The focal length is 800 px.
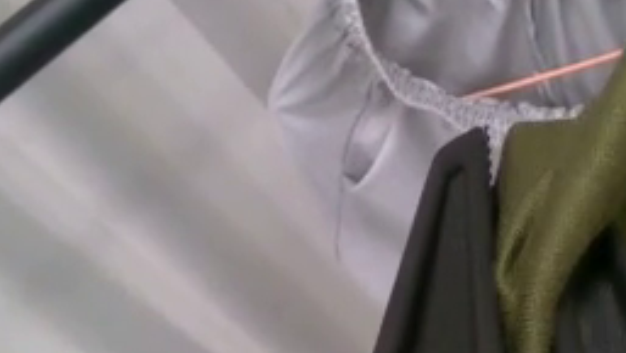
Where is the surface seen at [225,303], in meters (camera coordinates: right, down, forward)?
(-0.119, 0.184, 1.167)

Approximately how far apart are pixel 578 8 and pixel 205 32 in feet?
2.134

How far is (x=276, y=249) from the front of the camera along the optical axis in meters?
1.181

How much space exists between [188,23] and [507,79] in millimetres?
594

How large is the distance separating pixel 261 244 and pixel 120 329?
223 mm

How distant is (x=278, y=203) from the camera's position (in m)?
1.157

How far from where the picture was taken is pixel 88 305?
110.3cm

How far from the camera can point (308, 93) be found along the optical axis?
579mm

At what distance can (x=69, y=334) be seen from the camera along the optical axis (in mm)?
1100

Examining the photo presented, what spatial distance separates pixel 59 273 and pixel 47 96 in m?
0.238

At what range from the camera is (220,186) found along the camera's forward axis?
3.669ft

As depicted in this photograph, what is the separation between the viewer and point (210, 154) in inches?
43.31

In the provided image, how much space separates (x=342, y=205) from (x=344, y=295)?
0.641 meters

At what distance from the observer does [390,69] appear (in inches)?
19.64

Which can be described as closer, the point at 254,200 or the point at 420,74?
the point at 420,74

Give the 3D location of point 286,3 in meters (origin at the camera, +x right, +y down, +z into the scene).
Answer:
(-0.030, -0.229, 1.059)

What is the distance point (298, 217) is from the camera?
1.170m

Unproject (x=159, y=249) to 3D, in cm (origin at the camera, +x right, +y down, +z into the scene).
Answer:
(-20.0, 9.9, 110.6)

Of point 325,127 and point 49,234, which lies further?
point 49,234

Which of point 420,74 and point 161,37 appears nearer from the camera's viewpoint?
point 420,74

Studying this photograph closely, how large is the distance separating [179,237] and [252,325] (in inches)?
7.28
